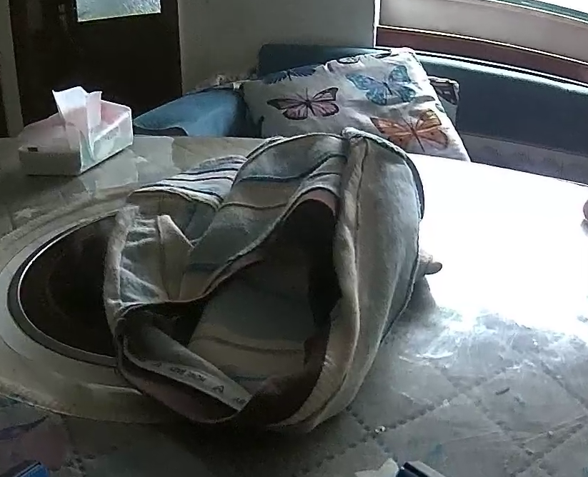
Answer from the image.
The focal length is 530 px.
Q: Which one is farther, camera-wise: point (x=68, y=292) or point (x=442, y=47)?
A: Point (x=442, y=47) is the farther one.
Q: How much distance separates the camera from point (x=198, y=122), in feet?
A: That's 4.8 feet.
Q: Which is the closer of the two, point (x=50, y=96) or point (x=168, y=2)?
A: Point (x=168, y=2) is closest.
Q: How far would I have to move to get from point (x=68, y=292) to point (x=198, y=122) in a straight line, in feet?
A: Somewhere around 3.9 feet.
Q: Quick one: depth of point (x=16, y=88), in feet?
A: Its depth is about 7.5 feet.
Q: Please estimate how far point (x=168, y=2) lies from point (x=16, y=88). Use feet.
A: About 2.9 feet.
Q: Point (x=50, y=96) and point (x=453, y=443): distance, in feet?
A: About 8.8 feet apart.
